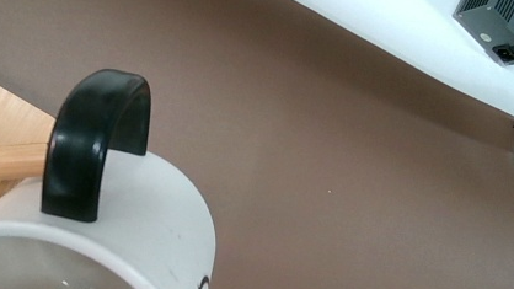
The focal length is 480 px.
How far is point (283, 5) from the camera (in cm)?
55.0
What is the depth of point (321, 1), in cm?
57.8
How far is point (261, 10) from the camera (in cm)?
54.0
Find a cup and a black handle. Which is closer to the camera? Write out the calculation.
Cup: pixel (62, 279), depth: about 20.6 cm
Black handle: pixel (105, 113), depth: about 13.0 cm
Comparison: 13.0 < 20.6
Answer: black handle
